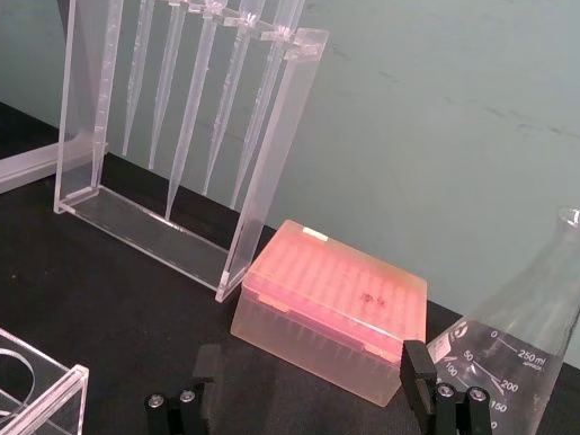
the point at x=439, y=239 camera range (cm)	68
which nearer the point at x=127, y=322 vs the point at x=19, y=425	point at x=19, y=425
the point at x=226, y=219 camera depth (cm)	41
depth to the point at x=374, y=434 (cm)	26
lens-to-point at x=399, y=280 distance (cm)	32
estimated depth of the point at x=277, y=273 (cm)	28
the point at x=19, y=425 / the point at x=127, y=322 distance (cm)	15
